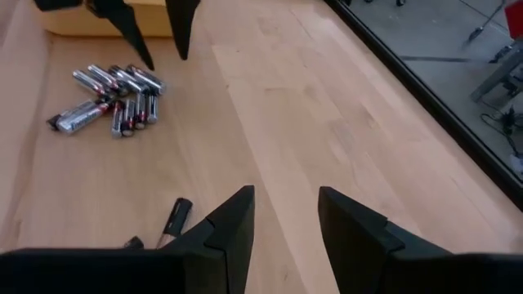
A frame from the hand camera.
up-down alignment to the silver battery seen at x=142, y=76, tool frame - 2.9 centimetres up
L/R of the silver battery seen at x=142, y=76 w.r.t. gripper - left
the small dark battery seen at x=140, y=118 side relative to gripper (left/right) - left
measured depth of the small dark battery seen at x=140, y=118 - 26.0 centimetres
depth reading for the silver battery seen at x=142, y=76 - 28.9 centimetres
